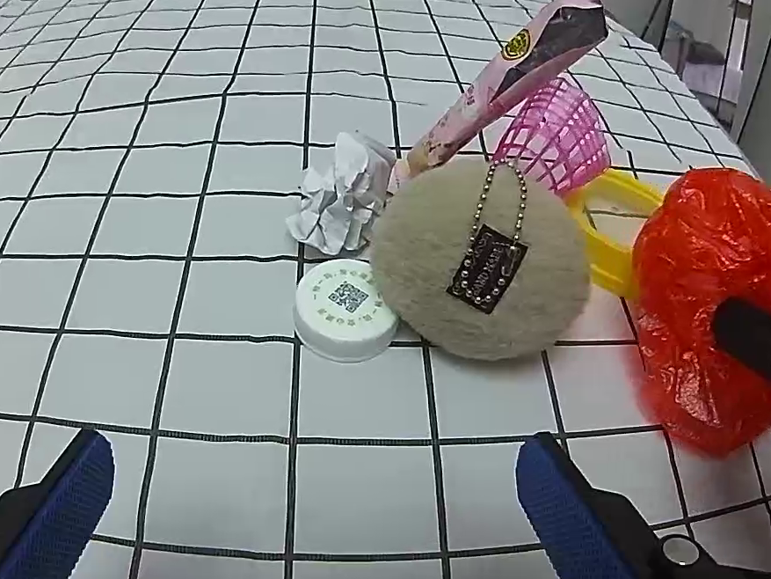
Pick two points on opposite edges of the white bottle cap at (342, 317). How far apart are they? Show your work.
Actual size ≈ 3.9 cm
Edge pixels: (316, 266), (365, 360)
Size in the image = √((365 − 316)² + (360 − 266)²) = 106 px
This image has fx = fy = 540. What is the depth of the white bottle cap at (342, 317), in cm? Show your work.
Depth = focal length × actual size / size in the image = 540 × 3.9 / 106 = 19.9 cm
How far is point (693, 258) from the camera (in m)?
0.14
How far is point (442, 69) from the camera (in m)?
0.33
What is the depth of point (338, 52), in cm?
33.4
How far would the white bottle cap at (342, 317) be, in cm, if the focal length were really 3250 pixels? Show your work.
Depth = focal length × actual size / size in the image = 3250 × 3.9 / 106 = 119.6 cm
